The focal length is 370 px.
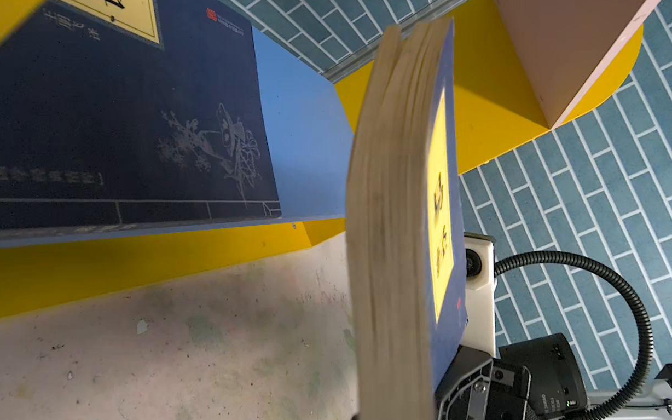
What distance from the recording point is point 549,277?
2.315 ft

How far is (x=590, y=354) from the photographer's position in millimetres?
672

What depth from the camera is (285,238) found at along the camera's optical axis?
549 mm

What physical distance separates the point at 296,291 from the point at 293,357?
91 mm

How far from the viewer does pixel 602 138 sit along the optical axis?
662mm

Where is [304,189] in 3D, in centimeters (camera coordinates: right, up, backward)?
(-2.7, 1.7, -35.5)

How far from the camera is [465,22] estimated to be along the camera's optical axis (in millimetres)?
492

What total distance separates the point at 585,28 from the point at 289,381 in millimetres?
441

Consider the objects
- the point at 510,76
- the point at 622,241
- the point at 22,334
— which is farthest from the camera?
the point at 622,241

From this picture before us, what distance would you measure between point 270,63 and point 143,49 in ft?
0.704

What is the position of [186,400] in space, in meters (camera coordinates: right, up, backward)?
(-0.126, -0.154, -0.338)

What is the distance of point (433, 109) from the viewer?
3.53 inches

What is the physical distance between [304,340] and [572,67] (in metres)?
0.428

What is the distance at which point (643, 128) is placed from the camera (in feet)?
2.071

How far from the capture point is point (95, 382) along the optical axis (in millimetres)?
288

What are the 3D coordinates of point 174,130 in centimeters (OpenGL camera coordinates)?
(-7.9, 3.7, -20.0)

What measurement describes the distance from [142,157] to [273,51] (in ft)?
0.898

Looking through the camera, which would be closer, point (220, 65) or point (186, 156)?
point (186, 156)

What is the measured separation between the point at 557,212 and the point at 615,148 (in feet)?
0.508

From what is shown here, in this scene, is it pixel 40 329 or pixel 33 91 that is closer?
pixel 33 91

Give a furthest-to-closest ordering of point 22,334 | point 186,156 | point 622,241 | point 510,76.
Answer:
1. point 622,241
2. point 510,76
3. point 22,334
4. point 186,156

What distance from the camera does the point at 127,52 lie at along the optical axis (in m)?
0.186

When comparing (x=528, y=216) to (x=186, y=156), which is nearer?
(x=186, y=156)
